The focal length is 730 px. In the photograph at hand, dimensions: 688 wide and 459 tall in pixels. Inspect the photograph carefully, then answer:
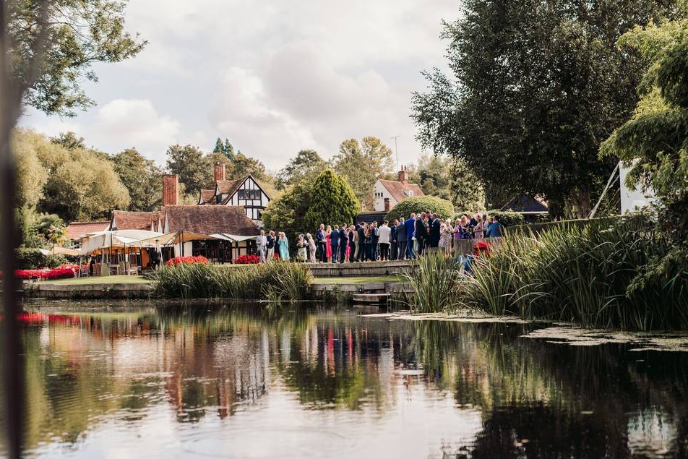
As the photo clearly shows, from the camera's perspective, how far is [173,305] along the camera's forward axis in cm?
2292

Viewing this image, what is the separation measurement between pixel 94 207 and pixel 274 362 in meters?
63.9

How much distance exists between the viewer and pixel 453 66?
2895 cm

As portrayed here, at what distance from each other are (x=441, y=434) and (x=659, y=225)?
20.4 ft

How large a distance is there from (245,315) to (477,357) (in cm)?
940

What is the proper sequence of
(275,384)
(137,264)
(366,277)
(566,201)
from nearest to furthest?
(275,384), (366,277), (566,201), (137,264)

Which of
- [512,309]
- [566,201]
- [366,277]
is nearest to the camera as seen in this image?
[512,309]

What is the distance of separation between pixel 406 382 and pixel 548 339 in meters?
3.66

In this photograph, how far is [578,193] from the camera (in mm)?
28712

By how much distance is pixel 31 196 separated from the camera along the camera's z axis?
168ft

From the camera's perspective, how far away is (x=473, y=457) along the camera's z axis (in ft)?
15.0

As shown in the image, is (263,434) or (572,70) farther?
(572,70)

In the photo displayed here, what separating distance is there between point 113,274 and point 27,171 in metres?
13.5

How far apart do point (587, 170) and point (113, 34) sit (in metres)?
17.5

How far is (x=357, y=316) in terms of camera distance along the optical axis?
16220 mm

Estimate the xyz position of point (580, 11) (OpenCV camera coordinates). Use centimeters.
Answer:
(899, -829, 2763)

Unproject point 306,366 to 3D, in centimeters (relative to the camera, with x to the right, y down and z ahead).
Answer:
(-44, 164, 869)

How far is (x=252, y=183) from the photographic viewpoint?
219 feet

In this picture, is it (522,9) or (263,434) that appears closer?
(263,434)

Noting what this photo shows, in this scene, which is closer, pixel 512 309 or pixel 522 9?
pixel 512 309

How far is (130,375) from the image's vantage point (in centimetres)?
837

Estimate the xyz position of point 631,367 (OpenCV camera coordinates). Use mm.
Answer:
(3094, 1483, 7816)

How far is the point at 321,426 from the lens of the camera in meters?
5.49
